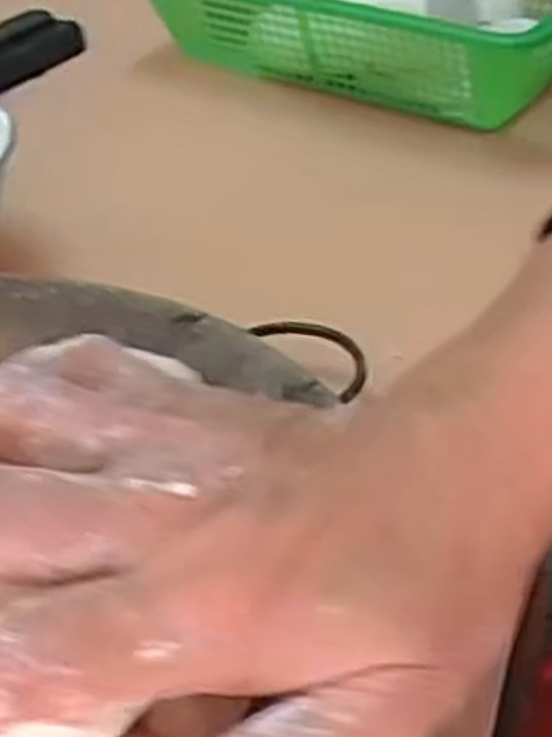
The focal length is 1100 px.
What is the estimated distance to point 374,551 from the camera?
21.2 centimetres

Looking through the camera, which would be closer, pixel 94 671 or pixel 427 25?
pixel 94 671

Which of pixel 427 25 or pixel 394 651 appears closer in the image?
pixel 394 651

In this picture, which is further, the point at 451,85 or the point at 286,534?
the point at 451,85

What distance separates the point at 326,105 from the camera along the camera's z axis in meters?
0.65

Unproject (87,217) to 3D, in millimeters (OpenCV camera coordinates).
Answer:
(-108, -88, 645)

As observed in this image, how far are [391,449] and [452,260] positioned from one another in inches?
16.35

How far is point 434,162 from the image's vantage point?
61.5cm

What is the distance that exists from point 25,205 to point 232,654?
0.48 metres

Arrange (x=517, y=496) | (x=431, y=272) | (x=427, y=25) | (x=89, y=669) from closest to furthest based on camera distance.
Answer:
(x=89, y=669), (x=517, y=496), (x=427, y=25), (x=431, y=272)

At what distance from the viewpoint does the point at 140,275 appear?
66.7cm

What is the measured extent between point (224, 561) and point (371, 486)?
3.7cm

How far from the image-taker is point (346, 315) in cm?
66.8

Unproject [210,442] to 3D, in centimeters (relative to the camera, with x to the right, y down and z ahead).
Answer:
(-1.3, 1.5, 22.7)

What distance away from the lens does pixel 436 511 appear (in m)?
0.22

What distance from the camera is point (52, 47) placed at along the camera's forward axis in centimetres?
73.0

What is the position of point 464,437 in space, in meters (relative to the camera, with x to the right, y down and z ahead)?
(0.041, 0.015, 0.233)

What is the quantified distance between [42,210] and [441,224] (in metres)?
0.23

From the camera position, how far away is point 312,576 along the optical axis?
0.20 metres

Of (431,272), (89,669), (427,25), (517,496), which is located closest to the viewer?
(89,669)

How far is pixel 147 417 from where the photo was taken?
0.757 ft

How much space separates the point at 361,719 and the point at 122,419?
76 mm

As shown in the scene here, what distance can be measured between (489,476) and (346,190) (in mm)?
418
